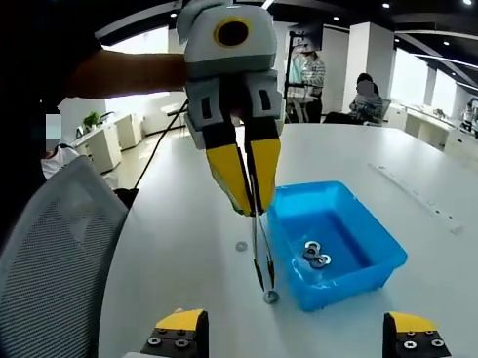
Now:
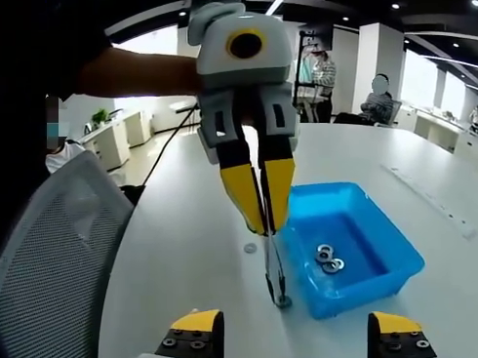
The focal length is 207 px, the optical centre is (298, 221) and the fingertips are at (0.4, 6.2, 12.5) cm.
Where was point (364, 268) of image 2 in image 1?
[350, 262]
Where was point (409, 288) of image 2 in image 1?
[394, 280]
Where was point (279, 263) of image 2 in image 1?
[267, 248]
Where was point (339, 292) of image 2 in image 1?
[326, 285]
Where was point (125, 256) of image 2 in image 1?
[120, 259]
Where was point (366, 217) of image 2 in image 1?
[352, 214]
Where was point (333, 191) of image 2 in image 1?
[320, 190]
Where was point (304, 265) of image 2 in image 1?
[292, 261]
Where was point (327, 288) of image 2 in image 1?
[314, 282]
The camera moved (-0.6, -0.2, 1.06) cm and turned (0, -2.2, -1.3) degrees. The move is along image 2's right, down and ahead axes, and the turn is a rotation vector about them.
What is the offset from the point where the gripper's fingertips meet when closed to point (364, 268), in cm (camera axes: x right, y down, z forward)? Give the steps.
Match in image 1: (350, 262)
Lens distortion: small
Without the rotation = (350, 262) rotated by (0, 2.2, 1.3) degrees = (358, 264)
Parallax in x = 358 - 364 = -6 px, too small to triangulate
Estimated depth ≈ 23.4 cm
Right of the camera ≈ 7.9 cm
Down from the camera ≈ 5.7 cm
Offset = (right, down, depth) - fingertips = (7.9, 5.7, 23.4) - (0.4, 6.2, 12.5) = (7.5, -0.5, 10.9) cm
Between the fingers? no
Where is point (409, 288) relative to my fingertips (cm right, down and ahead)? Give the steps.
Match in image 1: (394, 280)
Lens distortion: too large to triangulate
Estimated depth ≈ 21.3 cm
Right of the camera ≈ 13.2 cm
Down from the camera ≈ 8.0 cm
Offset = (right, down, depth) - fingertips = (13.2, 8.0, 21.3) - (0.4, 6.2, 12.5) = (12.8, 1.8, 8.8) cm
Between the fingers? no
